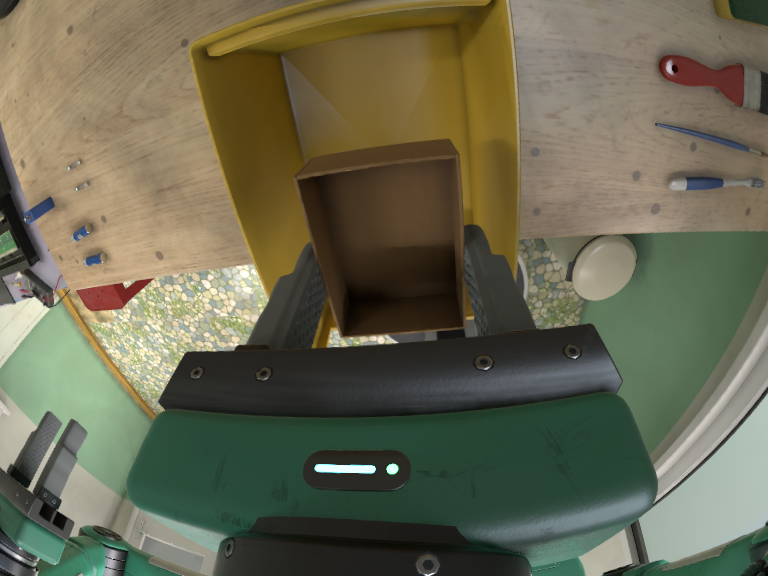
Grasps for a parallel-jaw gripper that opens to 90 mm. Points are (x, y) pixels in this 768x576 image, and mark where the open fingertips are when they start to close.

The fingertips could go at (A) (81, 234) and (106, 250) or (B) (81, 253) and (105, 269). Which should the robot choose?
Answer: B

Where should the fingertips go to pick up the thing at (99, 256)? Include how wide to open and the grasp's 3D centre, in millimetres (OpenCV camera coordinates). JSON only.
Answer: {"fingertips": [[91, 246], [101, 268]], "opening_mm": 35, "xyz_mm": [-400, -42, 363]}

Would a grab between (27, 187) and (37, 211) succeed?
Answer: No

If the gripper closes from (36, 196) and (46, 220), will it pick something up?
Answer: Yes

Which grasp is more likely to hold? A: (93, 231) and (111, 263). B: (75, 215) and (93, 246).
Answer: B

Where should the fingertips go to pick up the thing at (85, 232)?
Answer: [[77, 220], [89, 242]]

